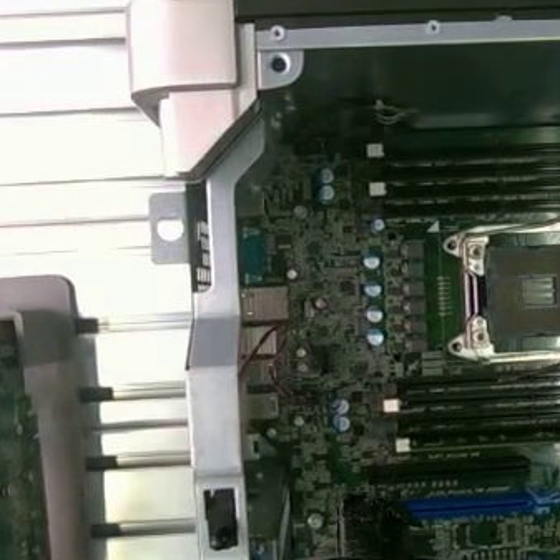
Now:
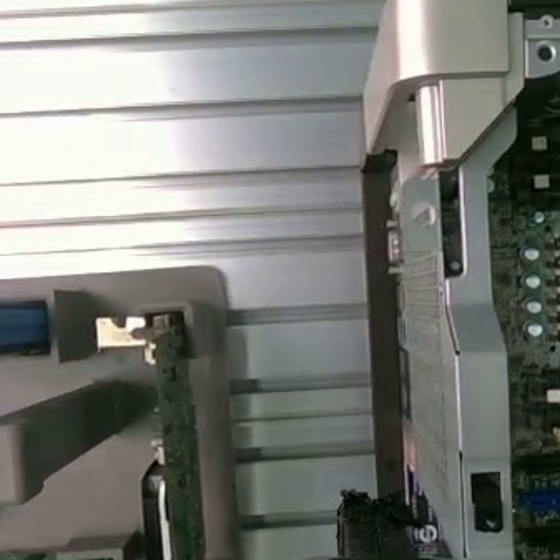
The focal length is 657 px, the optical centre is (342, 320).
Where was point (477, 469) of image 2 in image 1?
[209, 485]
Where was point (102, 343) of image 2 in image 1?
out of view
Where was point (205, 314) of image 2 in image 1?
[44, 323]
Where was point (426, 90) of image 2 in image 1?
[163, 103]
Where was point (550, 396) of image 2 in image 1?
[387, 406]
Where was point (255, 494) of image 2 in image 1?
[107, 502]
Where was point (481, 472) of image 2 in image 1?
[212, 489]
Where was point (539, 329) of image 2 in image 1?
[380, 338]
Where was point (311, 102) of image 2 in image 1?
hidden
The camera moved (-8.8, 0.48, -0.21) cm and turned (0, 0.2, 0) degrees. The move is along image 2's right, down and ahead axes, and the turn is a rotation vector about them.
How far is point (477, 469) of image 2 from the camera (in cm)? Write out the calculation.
Match in image 1: (209, 485)
Lens distortion: small
With the camera's turn undone = (209, 485) rotated by (0, -0.2, 0) degrees = (207, 485)
Disparity in x = 207 - 477 = -270 px
Pixels from centre = 207 - 342 = -135 px
Depth = (focal length * move right - pixels from centre * move ahead) / disparity = (657 * (-8.8) - (-135) * (-0.21)) / (-270) = (-5781.6 - 28.35) / (-270) = -5809.95 / (-270) = 21.5 cm
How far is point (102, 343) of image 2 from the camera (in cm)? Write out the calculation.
Match in image 1: out of view, so can't triangulate
Depth by eye: about 25.2 cm
